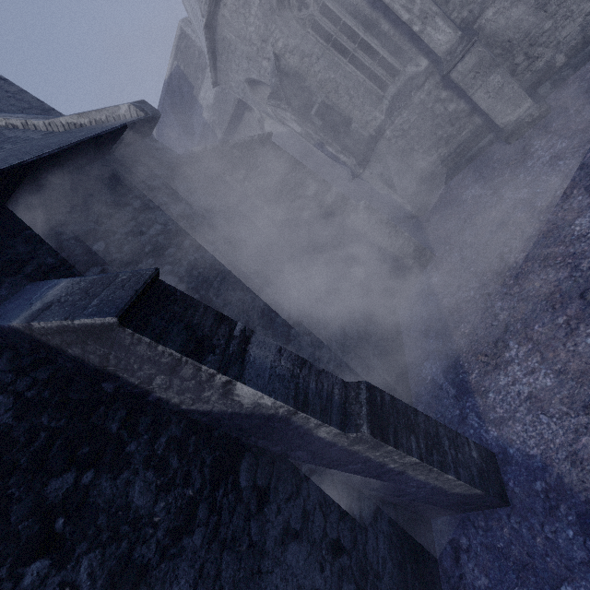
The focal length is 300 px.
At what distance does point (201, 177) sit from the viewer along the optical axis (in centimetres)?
604

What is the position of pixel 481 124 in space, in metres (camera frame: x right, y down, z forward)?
(4.89, -4.45, 7.72)

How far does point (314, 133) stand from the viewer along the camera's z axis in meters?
8.05

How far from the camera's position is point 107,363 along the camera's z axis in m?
2.84

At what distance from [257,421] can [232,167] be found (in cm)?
505

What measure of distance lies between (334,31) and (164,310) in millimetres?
8565

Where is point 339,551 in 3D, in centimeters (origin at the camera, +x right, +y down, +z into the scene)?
(50, 289, 332)

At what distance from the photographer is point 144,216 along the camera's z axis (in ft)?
15.6

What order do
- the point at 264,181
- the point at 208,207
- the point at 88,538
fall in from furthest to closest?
the point at 264,181 > the point at 208,207 > the point at 88,538

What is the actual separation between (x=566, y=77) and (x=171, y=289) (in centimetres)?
921

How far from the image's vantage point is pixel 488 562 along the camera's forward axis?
344cm

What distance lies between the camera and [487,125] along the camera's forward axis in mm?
7668

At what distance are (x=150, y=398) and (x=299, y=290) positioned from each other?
330 centimetres

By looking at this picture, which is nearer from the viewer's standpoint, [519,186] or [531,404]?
[531,404]

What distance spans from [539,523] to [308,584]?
2.59 meters

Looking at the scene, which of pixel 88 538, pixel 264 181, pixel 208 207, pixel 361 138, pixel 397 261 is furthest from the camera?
pixel 361 138

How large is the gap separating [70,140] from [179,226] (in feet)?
6.04

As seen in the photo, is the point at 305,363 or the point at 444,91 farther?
the point at 444,91

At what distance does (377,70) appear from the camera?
7816 mm

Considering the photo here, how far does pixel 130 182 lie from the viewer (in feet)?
16.6

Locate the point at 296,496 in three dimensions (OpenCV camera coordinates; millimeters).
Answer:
(16, 2336, 3422)

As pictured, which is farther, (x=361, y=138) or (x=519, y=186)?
(x=361, y=138)

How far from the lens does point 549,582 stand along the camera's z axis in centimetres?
295
